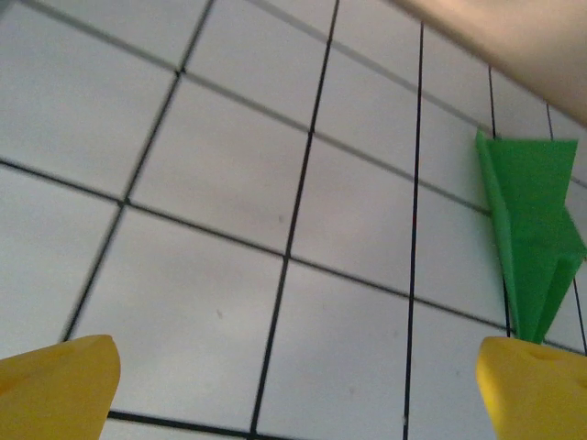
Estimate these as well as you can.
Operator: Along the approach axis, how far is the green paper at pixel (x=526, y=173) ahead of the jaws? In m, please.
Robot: 0.247 meters
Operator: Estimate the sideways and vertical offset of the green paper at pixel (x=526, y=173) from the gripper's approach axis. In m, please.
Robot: 0.212 meters to the right and 0.034 meters down
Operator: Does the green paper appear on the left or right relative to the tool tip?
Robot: right
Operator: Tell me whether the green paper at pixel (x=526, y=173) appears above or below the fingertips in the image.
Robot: above
